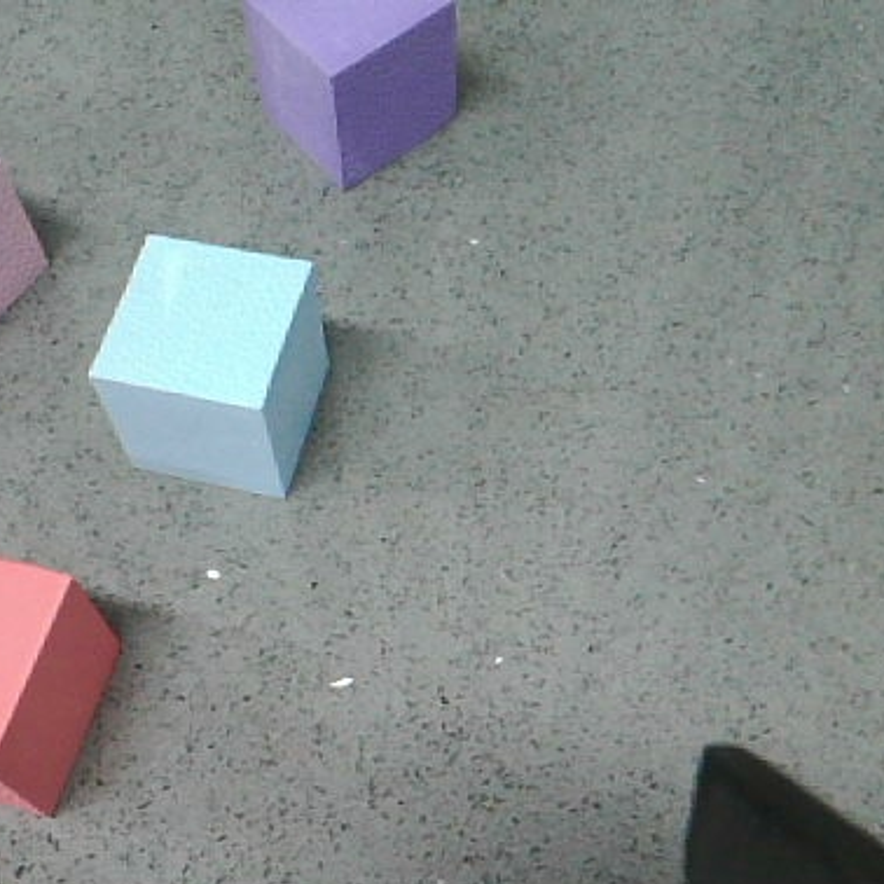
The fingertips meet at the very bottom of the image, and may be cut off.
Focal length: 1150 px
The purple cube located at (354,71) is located 374 millimetres from the end effector's fingertips.
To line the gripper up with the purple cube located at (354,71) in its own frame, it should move 3 millimetres right and 81 millimetres up.
